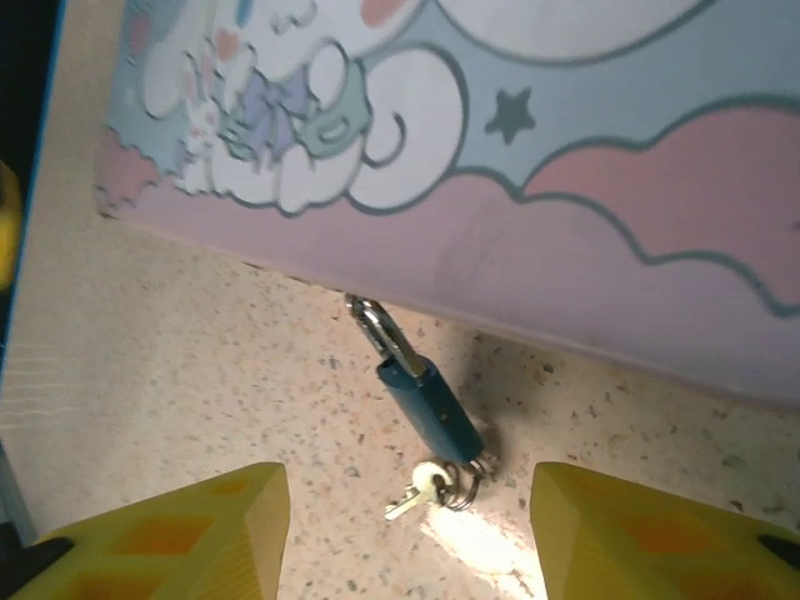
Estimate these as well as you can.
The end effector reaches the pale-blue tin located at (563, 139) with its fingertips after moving 1.4 cm to the right, 6.6 cm up and 2.0 cm back.
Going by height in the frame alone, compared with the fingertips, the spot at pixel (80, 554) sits lower.
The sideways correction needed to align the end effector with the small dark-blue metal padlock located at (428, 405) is 0.5 cm to the right.
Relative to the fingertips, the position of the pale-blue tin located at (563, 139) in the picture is higher.
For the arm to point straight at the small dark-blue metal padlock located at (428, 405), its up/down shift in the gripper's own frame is 0.2 cm up.
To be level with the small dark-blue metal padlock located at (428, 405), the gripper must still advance 2.2 cm.
